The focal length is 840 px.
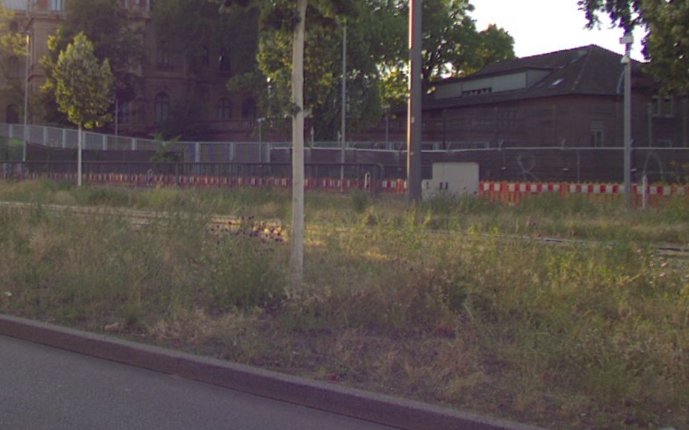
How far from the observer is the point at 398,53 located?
182 ft

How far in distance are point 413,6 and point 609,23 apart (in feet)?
83.6

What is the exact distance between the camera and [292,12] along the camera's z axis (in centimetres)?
792

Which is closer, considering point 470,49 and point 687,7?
point 687,7

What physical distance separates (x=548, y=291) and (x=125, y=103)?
66547 mm

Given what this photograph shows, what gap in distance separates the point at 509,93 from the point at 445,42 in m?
12.8

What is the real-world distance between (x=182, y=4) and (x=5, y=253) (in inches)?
2645

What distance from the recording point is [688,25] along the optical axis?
61.8ft

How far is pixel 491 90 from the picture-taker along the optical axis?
69595 mm

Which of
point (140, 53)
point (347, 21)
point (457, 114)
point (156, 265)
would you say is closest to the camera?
point (347, 21)

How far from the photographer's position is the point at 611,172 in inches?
1404

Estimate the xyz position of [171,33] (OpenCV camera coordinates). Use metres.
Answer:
(-15.35, -15.81, 72.51)

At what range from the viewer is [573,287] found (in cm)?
839

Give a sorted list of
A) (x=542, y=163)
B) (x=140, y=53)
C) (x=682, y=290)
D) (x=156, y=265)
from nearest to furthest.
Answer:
(x=682, y=290), (x=156, y=265), (x=542, y=163), (x=140, y=53)

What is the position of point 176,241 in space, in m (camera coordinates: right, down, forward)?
(-2.33, 0.37, 11.47)

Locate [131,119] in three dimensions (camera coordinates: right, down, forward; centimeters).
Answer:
(-1979, -864, 7582)

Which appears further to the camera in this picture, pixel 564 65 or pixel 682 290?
pixel 564 65

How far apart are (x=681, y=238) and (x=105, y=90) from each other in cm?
2011

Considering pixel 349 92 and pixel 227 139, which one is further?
pixel 227 139

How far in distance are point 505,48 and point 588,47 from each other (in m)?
13.2

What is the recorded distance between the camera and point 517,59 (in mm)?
81983

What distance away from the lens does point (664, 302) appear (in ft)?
27.7

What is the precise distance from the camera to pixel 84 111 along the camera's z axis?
1144 inches
